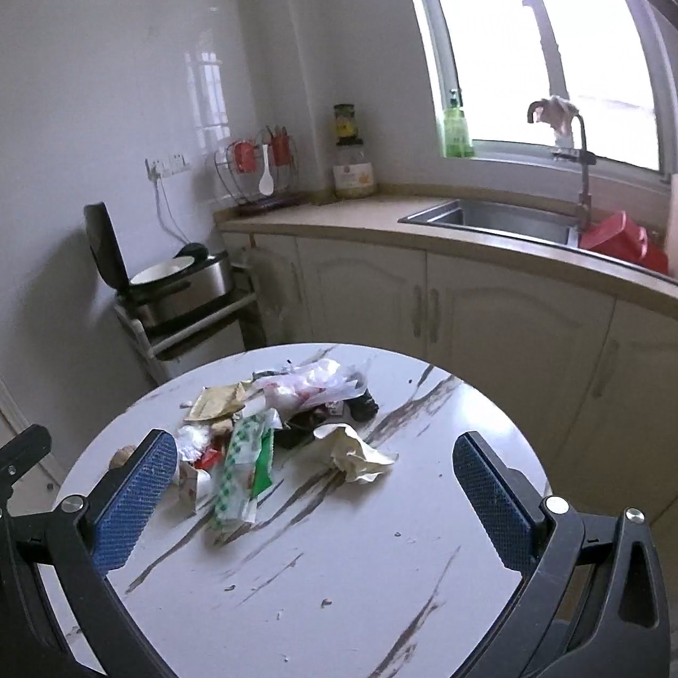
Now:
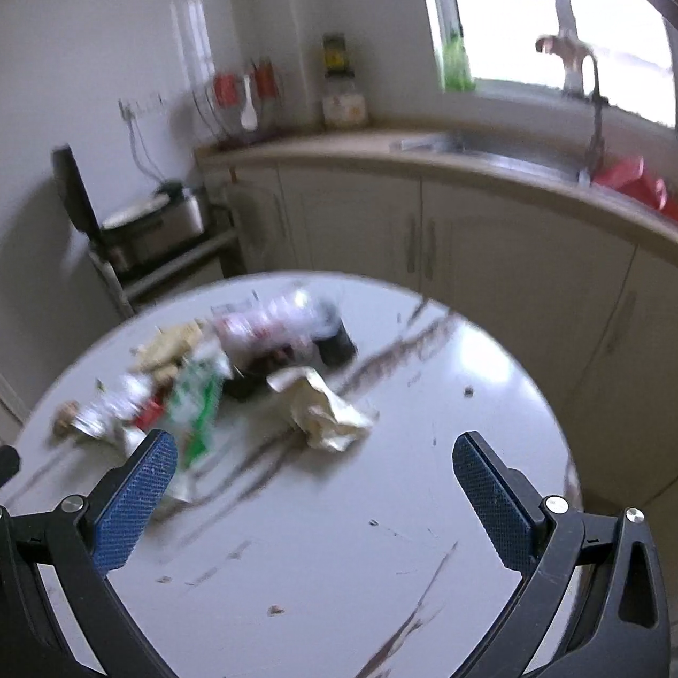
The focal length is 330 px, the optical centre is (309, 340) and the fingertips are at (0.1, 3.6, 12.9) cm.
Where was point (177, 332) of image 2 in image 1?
[224, 391]
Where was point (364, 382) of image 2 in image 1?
[385, 432]
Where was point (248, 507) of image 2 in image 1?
[300, 528]
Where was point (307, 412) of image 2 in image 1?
[343, 455]
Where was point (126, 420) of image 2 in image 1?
[190, 462]
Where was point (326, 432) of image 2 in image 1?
[358, 470]
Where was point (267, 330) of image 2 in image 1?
[308, 392]
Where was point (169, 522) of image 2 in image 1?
[234, 542]
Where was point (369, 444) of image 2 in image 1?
[392, 477]
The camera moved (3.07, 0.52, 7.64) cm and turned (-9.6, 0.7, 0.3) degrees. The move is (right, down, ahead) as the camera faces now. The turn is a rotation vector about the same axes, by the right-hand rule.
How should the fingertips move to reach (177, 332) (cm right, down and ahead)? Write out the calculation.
Same point in image 1: (224, 391)
Lens distortion: too large to triangulate
Depth ~ 34.9 cm
Right of the camera ~ -14.8 cm
Down from the camera ~ -0.9 cm
From the fingertips = (right, down, depth) - fingertips = (-14.8, -0.9, 34.9) - (0.1, 3.6, 12.9) = (-14.9, -4.5, 22.0) cm
Between the fingers? no
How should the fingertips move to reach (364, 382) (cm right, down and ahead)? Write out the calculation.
Same point in image 1: (385, 432)
Lens distortion: too large to triangulate
Depth ~ 27.0 cm
Right of the camera = (x - centre x) * depth / focal length = (364 - 309) * 27.0 / 330 = 4.5 cm
Down from the camera = (y - centre y) * depth / focal length = (382 - 340) * 27.0 / 330 = 3.4 cm
From the fingertips = (right, down, depth) - fingertips = (4.5, 3.4, 27.0) - (0.1, 3.6, 12.9) = (4.4, -0.2, 14.1) cm
Between the fingers? no
